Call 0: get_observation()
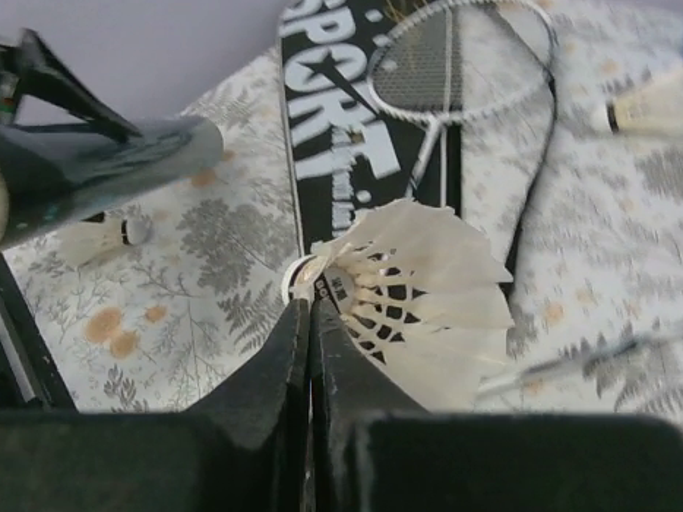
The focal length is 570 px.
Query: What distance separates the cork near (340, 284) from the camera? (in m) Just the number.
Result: 0.18
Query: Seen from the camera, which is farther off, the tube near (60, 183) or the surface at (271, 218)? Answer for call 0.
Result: surface at (271, 218)
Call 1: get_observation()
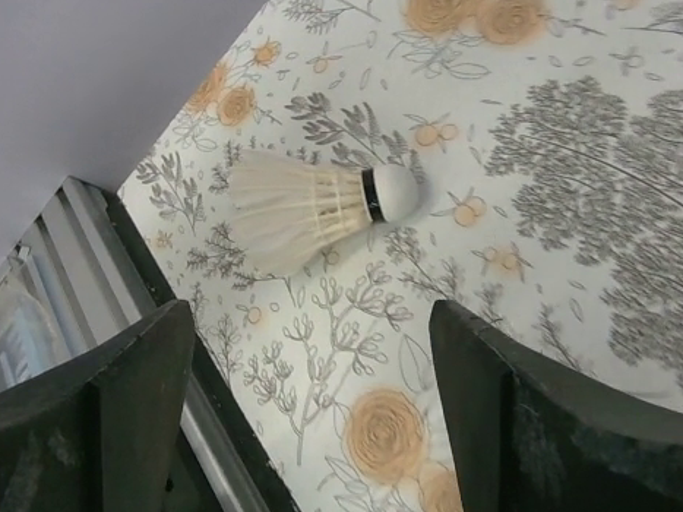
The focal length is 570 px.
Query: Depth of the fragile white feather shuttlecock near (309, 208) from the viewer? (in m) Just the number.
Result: 0.26
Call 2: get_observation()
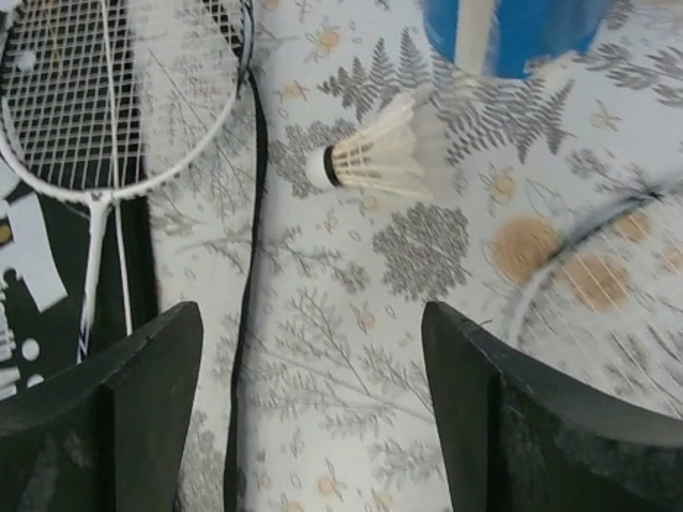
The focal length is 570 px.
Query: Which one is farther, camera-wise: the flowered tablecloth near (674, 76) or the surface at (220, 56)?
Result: surface at (220, 56)
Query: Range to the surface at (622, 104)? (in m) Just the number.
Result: 0.34
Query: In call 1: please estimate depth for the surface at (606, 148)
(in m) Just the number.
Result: 0.24
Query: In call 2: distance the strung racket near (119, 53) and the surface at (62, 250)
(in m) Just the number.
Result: 0.15
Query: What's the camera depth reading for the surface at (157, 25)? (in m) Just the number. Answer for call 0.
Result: 0.74
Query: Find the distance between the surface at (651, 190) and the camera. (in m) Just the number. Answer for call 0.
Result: 0.47
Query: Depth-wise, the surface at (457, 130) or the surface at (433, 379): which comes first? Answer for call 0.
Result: surface at (433, 379)
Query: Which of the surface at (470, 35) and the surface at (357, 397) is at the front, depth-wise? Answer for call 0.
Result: surface at (357, 397)
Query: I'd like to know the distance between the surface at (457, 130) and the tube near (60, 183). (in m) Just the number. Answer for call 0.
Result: 0.39
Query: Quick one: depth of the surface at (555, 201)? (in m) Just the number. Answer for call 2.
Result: 0.34
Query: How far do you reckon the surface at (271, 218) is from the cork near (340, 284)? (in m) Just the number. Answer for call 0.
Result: 0.41
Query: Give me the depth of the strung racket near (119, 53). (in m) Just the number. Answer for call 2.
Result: 0.41
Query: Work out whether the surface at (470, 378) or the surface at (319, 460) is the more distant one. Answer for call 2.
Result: surface at (319, 460)
